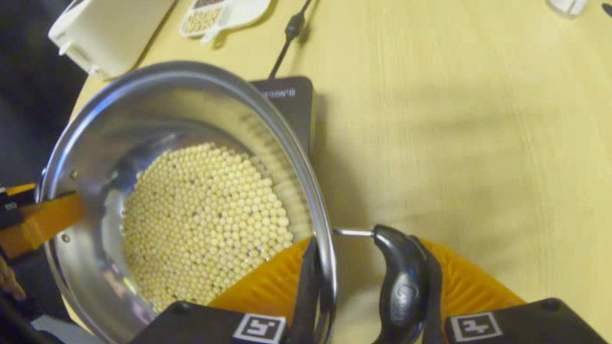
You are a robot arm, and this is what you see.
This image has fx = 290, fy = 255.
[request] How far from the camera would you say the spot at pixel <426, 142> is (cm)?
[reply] 24.7 centimeters
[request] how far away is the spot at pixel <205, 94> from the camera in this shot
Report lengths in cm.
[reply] 19.2 centimeters
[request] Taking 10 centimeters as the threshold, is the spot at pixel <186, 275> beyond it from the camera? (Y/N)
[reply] Y
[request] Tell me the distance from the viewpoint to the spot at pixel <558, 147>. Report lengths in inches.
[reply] 8.0 inches
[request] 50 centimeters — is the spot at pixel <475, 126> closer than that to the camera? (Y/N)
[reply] Y
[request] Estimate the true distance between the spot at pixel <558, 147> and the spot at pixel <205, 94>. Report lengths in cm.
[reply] 32.9 centimeters
